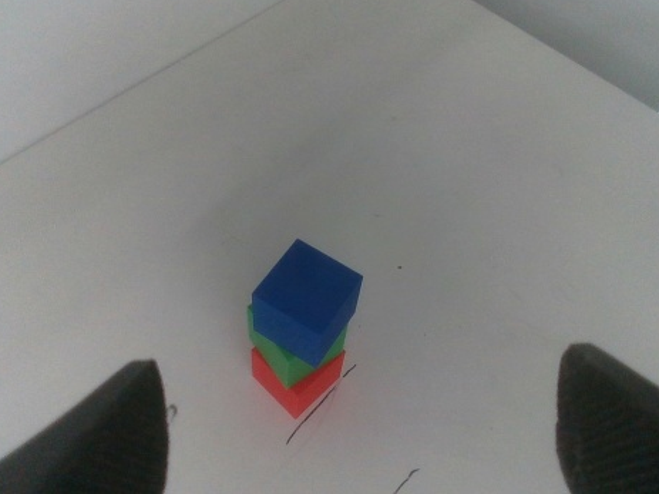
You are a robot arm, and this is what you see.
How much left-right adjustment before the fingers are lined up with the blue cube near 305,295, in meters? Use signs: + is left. +0.028
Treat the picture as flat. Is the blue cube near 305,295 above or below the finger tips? above
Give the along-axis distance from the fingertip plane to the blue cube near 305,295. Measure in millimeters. 254
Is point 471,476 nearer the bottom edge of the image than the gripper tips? yes
